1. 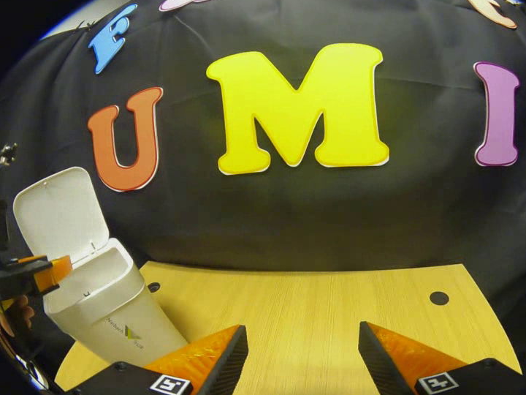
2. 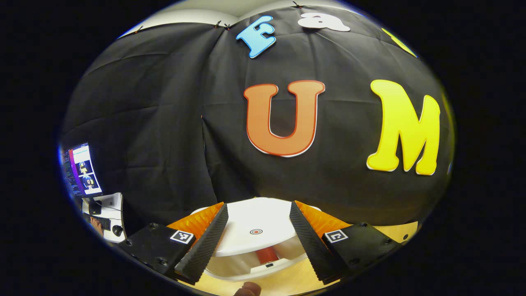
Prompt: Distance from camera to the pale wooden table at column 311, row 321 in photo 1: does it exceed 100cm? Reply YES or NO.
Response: NO

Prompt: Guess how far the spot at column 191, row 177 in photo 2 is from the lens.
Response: The distance between the camera and the spot at column 191, row 177 in photo 2 comes out to 65.1cm.

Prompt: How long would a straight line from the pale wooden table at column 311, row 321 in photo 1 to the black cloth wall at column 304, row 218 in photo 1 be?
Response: The vector from the pale wooden table at column 311, row 321 in photo 1 to the black cloth wall at column 304, row 218 in photo 1 has a length of 27.7cm.

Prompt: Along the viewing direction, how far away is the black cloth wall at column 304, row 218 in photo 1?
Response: Relative to the camera, the black cloth wall at column 304, row 218 in photo 1 sits at a depth of 53.3cm.

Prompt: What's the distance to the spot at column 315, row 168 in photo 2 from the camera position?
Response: The range from the camera to the spot at column 315, row 168 in photo 2 is 39.2cm.

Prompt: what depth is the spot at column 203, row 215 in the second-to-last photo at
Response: The distance between the camera and the spot at column 203, row 215 in the second-to-last photo comes out to 59.4cm.

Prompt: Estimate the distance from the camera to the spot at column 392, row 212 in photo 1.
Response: The depth of the spot at column 392, row 212 in photo 1 is 47.4cm.

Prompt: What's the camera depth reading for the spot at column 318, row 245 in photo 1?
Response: The depth of the spot at column 318, row 245 in photo 1 is 57.3cm.

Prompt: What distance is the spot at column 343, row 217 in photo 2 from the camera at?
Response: Seen from the camera, the spot at column 343, row 217 in photo 2 lies at a depth of 39.2cm.

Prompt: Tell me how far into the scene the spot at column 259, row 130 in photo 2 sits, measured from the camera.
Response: The range from the camera to the spot at column 259, row 130 in photo 2 is 46.9cm.

